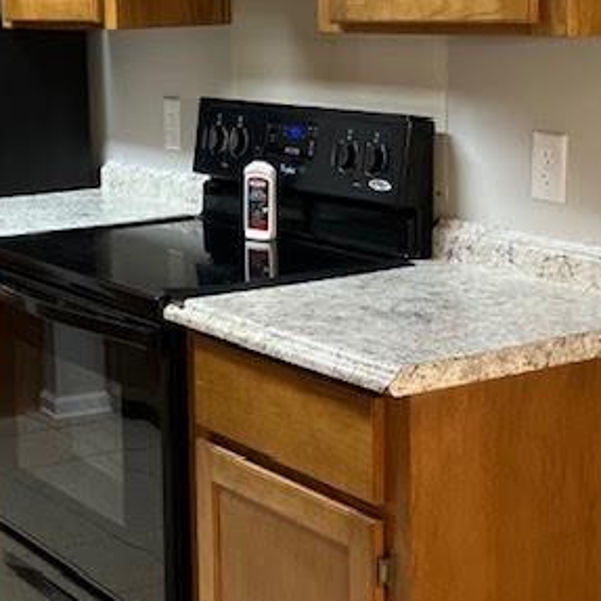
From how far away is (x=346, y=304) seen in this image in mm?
2377

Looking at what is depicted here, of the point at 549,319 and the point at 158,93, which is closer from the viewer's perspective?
the point at 549,319

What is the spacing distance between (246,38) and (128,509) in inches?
45.7

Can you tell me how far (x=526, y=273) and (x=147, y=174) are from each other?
4.41 ft

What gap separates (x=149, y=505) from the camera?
100.0 inches

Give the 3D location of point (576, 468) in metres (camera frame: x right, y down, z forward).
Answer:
(0.41, 0.25, 2.20)

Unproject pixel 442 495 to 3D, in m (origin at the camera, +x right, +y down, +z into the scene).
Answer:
(0.20, 0.27, 2.05)

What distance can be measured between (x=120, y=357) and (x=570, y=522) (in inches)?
33.0

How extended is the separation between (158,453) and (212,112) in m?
1.02

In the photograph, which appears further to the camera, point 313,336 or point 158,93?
point 158,93

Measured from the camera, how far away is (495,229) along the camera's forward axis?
264 cm

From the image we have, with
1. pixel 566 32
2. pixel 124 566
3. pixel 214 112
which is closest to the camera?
pixel 566 32

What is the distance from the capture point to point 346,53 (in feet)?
9.64

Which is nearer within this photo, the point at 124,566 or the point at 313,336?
the point at 313,336

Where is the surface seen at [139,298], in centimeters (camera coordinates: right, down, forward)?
(-28, 0, 248)

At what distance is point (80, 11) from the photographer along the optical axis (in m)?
3.20

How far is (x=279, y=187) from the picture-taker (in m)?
3.00

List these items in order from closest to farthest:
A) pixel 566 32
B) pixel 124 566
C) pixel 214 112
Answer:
pixel 566 32
pixel 124 566
pixel 214 112

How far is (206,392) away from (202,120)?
1041 mm

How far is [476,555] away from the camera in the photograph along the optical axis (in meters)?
2.10

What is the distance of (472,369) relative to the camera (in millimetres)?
2048

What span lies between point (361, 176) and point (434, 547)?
37.3 inches

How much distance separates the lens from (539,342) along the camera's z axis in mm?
2129
